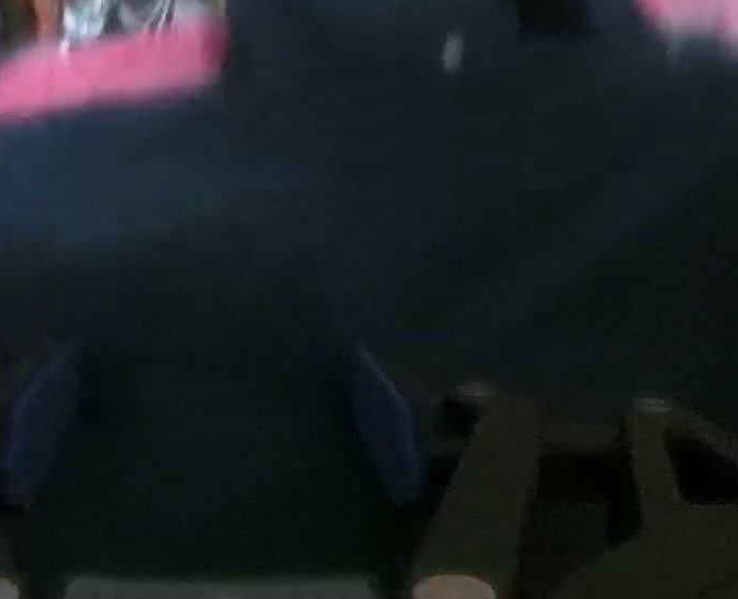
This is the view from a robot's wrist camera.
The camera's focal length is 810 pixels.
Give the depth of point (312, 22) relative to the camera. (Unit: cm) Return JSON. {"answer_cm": 27.9}
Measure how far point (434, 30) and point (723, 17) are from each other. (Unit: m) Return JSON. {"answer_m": 0.197}
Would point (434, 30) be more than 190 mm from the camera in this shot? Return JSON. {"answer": true}
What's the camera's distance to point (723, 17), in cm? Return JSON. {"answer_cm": 39.9}
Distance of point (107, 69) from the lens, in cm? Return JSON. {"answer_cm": 31.6}
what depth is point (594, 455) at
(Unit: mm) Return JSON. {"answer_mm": 95}
